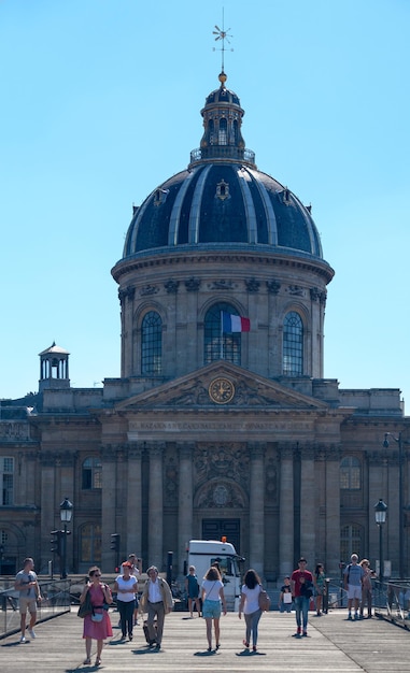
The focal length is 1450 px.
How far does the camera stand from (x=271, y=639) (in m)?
37.6

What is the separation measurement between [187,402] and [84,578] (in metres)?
24.7

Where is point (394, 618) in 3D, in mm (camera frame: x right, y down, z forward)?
(5601, 8354, 42844)

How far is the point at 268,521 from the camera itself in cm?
7850

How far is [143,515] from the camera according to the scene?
78.7 m

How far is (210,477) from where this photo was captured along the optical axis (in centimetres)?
7894

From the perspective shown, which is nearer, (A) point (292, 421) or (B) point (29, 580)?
(B) point (29, 580)

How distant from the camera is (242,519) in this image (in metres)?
79.1

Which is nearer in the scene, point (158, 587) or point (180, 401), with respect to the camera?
point (158, 587)

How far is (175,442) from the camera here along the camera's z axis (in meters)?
77.9

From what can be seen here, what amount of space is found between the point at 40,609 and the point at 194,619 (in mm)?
5992

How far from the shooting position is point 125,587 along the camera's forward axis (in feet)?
117

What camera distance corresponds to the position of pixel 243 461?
3108 inches

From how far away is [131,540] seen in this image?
77.7 m

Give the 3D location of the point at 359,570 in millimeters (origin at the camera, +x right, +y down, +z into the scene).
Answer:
(4877, 7366, 45594)

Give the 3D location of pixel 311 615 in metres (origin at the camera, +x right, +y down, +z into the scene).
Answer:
(3.57, 9.37, 48.59)

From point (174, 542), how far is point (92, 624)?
47896 mm

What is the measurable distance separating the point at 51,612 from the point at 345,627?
945 centimetres

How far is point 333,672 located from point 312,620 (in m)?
16.1

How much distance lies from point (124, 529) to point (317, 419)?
12.2 meters
